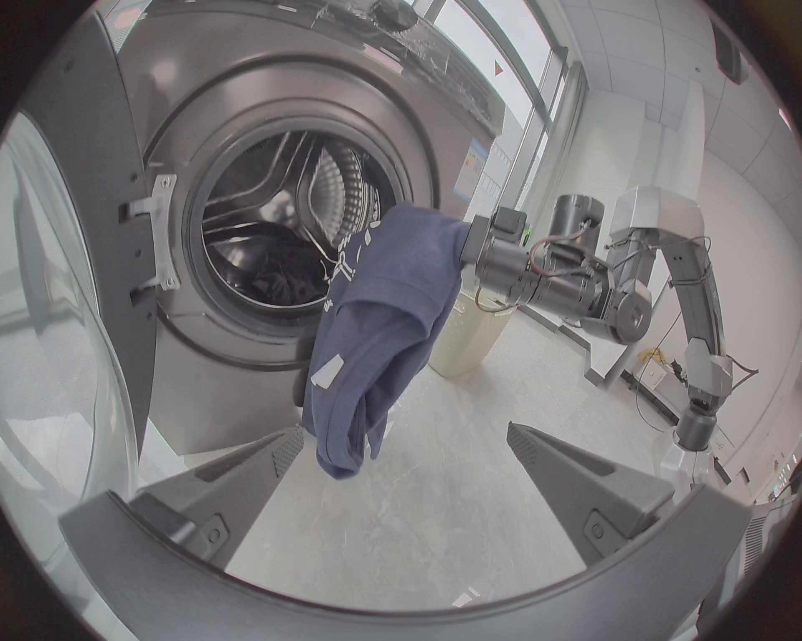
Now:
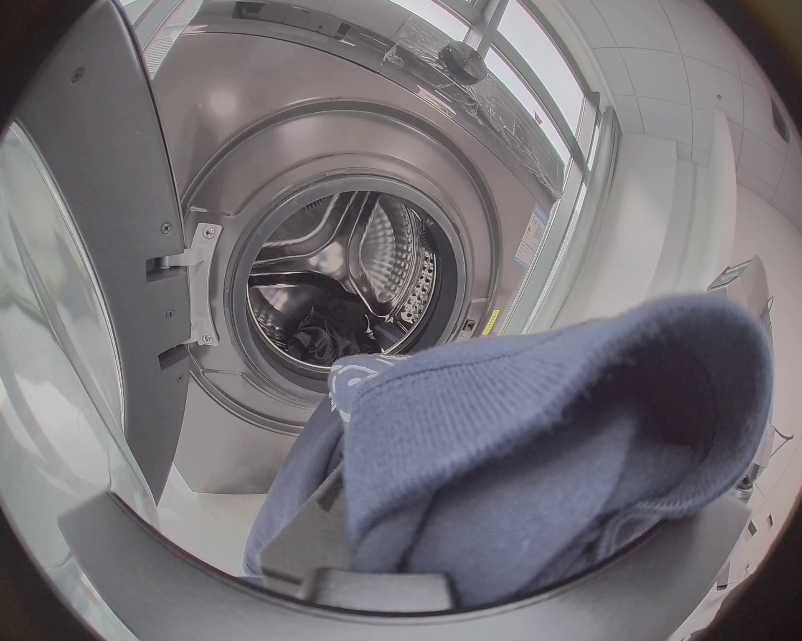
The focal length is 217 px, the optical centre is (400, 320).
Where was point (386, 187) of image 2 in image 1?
[321, 126]
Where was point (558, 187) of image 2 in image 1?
[497, 124]
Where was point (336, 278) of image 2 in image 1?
[288, 227]
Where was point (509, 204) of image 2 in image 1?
[445, 139]
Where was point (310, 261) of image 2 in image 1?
[260, 211]
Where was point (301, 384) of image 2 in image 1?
[264, 323]
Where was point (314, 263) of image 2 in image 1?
[265, 213]
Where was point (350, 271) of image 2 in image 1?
[302, 219]
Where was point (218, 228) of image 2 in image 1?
[174, 177]
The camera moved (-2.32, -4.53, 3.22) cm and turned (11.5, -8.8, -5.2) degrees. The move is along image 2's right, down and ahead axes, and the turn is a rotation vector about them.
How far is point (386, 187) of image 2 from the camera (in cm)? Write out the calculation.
In image 1: (321, 126)
Lens distortion: too large to triangulate
Depth ≈ 20.2 cm
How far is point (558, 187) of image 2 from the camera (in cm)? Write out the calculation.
In image 1: (497, 124)
Lens distortion: too large to triangulate
Depth ≈ 30.1 cm
